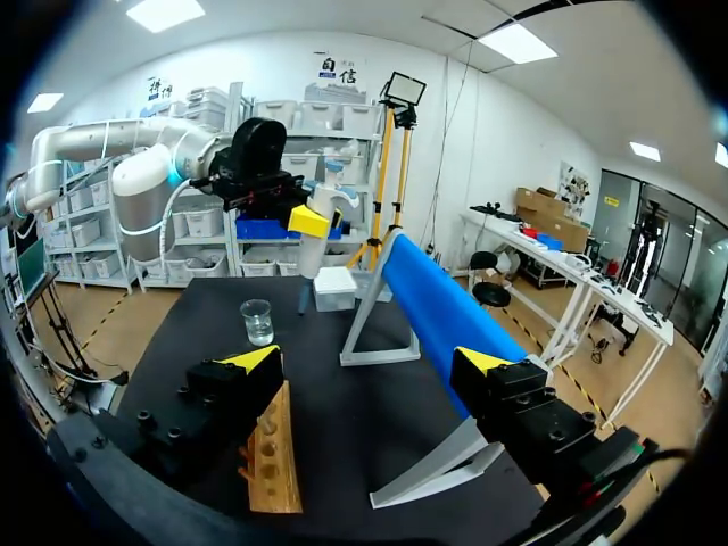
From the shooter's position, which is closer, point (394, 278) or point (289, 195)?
point (289, 195)

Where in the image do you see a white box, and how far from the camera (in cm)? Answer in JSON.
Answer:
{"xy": [338, 288], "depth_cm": 59.5}

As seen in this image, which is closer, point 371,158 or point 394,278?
point 394,278

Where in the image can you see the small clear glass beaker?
[258, 322]

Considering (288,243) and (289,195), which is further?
(288,243)

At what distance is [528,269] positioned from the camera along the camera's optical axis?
2703 mm

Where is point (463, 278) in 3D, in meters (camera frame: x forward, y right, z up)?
(2.712, 1.132, -0.152)

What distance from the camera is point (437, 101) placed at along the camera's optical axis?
2.080 metres

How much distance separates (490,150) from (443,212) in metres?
1.053

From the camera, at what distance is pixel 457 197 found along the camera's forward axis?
2605mm

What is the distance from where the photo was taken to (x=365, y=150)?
6.718 ft

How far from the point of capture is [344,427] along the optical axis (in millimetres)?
314

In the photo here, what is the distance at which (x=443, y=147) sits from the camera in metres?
2.286

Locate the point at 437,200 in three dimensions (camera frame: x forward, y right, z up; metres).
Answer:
(2.514, 0.758, 0.714)

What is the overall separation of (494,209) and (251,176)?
90.64 inches

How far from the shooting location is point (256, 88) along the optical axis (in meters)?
1.642

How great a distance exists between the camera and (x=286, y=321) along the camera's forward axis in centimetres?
54.9

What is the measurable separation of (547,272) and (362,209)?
251.6cm

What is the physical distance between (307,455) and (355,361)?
0.699 ft
